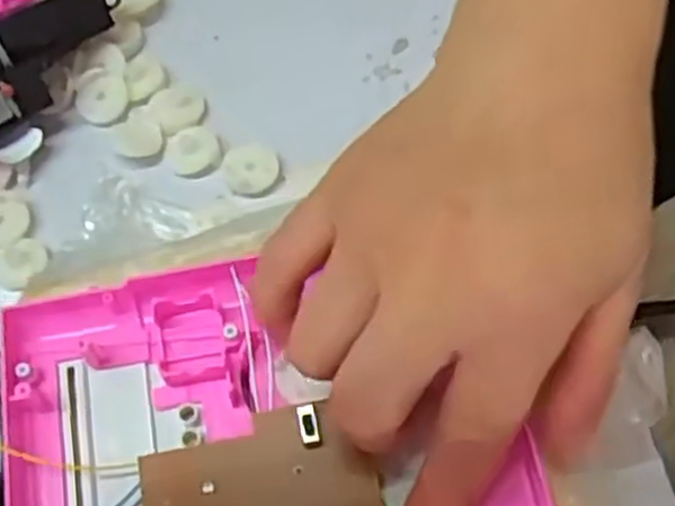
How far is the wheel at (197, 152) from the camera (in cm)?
36.1
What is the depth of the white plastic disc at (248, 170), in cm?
35.4
